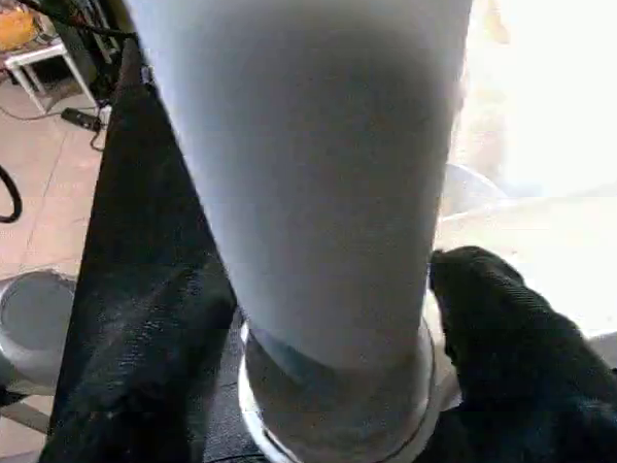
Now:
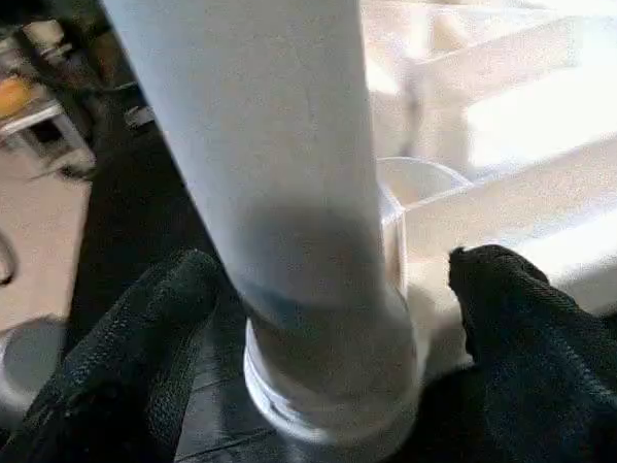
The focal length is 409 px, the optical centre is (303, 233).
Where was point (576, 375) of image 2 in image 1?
on the gripper
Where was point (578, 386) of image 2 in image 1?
on the gripper
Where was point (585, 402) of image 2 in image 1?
on the gripper
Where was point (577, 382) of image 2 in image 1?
on the gripper
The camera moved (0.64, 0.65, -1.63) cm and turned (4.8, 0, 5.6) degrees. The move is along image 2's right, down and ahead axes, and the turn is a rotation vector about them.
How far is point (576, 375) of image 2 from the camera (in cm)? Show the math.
In image 1: it moves with the camera, so can't triangulate
Depth ~ 6.5 cm
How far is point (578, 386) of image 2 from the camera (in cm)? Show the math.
In image 1: it moves with the camera, so can't triangulate
Depth ~ 6.4 cm
